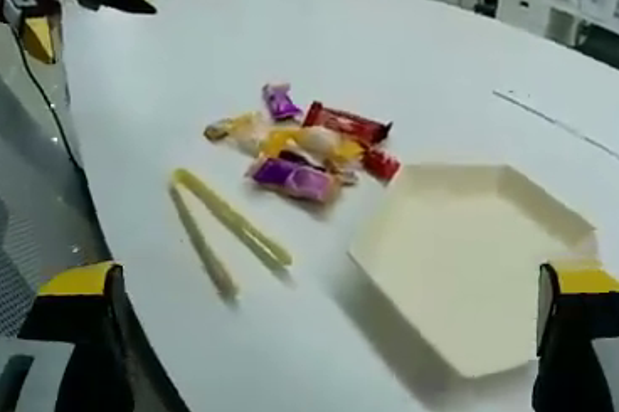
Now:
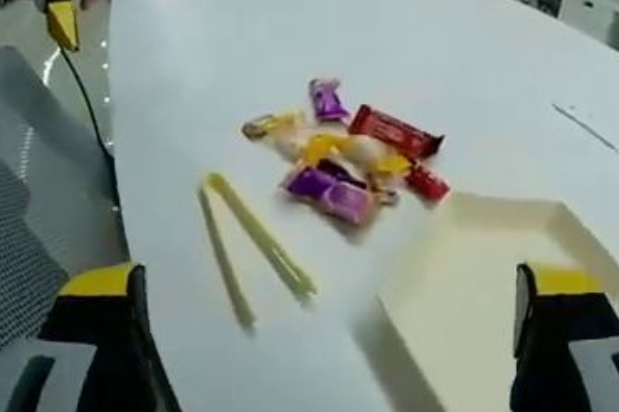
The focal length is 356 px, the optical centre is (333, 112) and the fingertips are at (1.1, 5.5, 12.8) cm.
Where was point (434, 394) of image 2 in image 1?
[422, 334]
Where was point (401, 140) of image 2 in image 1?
[352, 129]
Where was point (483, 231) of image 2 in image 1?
[437, 196]
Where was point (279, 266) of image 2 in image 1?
[253, 245]
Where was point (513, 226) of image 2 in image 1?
[466, 190]
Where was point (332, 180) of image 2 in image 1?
[293, 166]
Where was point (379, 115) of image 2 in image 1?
[330, 109]
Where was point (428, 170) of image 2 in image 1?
[381, 151]
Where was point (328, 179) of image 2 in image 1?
[290, 165]
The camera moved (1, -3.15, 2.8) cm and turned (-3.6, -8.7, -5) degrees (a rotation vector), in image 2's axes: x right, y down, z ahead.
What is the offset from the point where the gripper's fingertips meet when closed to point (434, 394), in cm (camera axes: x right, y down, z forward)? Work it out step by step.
Match in image 1: (422, 334)
Lens distortion: too large to triangulate
Depth ≈ 14.4 cm
Right of the camera ≈ 5.6 cm
Down from the camera ≈ 15.5 cm
Offset = (right, down, depth) − fingertips = (5.6, 15.5, 14.4) − (1.1, 5.5, 12.8) = (4.5, 10.0, 1.6) cm
If I closed now, would that point be between the fingertips? no
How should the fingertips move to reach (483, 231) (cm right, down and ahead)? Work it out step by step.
Match in image 1: (437, 196)
Lens distortion: too large to triangulate
Depth ≈ 27.2 cm
Right of the camera ≈ 12.8 cm
Down from the camera ≈ 10.1 cm
Offset = (right, down, depth) − fingertips = (12.8, 10.1, 27.2) − (1.1, 5.5, 12.8) = (11.7, 4.6, 14.4) cm
If I closed now, would that point be between the fingertips? no
